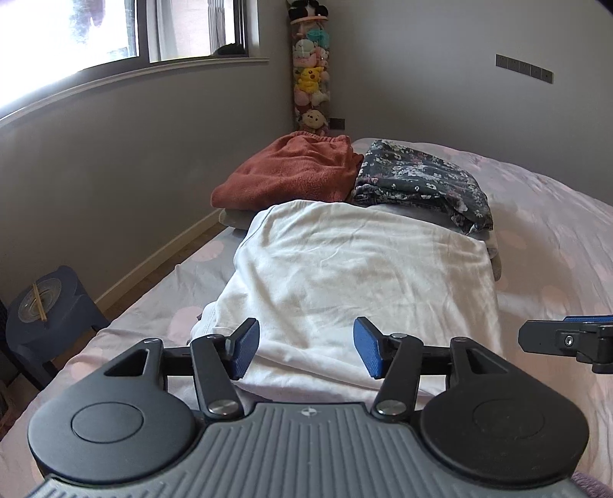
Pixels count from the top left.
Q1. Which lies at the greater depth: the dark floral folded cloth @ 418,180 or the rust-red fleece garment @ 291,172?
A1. rust-red fleece garment

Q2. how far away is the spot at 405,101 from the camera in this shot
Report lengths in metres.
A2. 1.680

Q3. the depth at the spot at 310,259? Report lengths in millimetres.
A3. 307

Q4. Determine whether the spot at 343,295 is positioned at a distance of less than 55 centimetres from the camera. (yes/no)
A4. yes

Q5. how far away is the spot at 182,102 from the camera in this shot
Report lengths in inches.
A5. 45.0

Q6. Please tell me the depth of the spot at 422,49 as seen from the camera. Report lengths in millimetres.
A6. 1408

